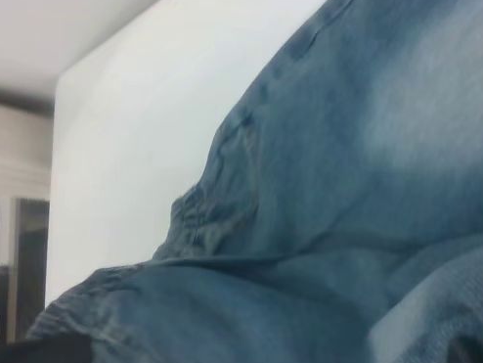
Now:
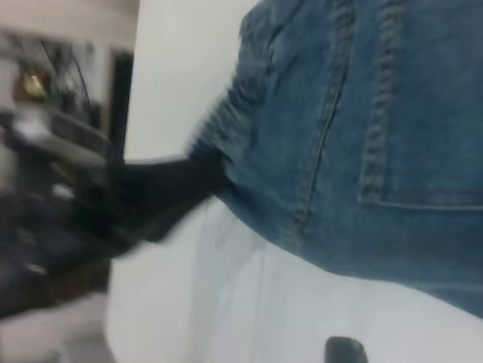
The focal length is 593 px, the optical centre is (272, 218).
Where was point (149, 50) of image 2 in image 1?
[64, 182]
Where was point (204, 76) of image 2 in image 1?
[115, 184]
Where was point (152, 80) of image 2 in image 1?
[68, 204]
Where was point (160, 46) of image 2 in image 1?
[74, 176]
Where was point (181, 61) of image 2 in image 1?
[94, 180]
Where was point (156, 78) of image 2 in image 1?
[73, 201]
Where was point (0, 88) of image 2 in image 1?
out of view
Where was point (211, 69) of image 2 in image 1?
[120, 177]
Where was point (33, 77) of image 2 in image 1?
out of view
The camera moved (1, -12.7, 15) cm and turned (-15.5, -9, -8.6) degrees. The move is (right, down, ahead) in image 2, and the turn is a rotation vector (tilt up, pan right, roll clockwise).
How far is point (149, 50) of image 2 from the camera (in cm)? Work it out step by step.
Same point in image 1: (64, 182)
Lens distortion: small
Without the rotation = (64, 182) rotated by (15.5, 9, 8.6) degrees = (175, -6)
Disparity in y = -6 - 50 = -56 px
Pixels from centre = -6 - 218 = -224 px
Depth = (focal length * move down - pixels from centre * move ahead) / disparity = (593 * (-12.7) - (-224) * 15) / (-56) = (-7531.1 - (-3360)) / (-56) = -4171.1 / (-56) = 74.5 cm
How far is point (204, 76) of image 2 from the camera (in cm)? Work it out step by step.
Same point in image 1: (115, 184)
Lens distortion: small
Without the rotation = (115, 184) rotated by (15.5, 9, 8.6) degrees = (225, 3)
Disparity in y = 3 - 76 = -73 px
Pixels from centre = 3 - 218 = -215 px
Depth = (focal length * move down - pixels from centre * move ahead) / disparity = (593 * (-12.7) - (-215) * 15) / (-73) = (-7531.1 - (-3225)) / (-73) = -4306.1 / (-73) = 59.0 cm
